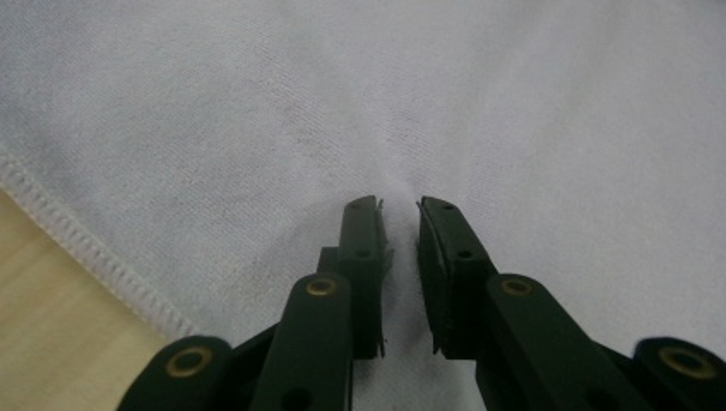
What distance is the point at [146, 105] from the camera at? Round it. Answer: It's about 11 cm away.
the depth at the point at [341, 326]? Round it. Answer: The camera is 6 cm from the point at [341, 326].
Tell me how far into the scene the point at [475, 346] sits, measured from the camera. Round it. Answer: Approximately 8 cm.
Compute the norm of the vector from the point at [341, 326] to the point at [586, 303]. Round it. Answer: It comes to 8 cm.
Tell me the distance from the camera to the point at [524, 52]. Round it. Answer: 17 cm.
